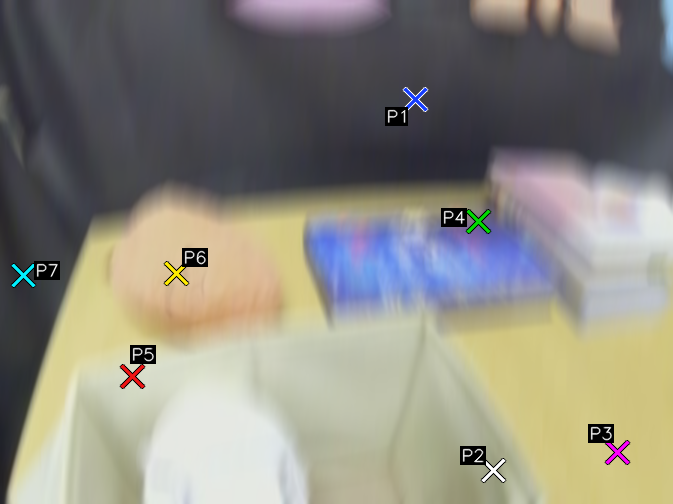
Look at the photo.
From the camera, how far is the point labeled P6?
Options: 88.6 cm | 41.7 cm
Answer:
41.7 cm
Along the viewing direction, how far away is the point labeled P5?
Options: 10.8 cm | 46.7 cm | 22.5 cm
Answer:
22.5 cm
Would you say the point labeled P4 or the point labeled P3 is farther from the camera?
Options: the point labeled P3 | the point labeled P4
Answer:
the point labeled P4
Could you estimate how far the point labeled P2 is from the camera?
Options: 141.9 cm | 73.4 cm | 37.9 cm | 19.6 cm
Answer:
19.6 cm
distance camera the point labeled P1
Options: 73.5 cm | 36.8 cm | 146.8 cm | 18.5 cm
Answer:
73.5 cm
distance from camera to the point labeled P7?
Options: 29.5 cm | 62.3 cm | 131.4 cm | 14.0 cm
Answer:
62.3 cm
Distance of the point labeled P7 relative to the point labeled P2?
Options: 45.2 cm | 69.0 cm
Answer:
69.0 cm
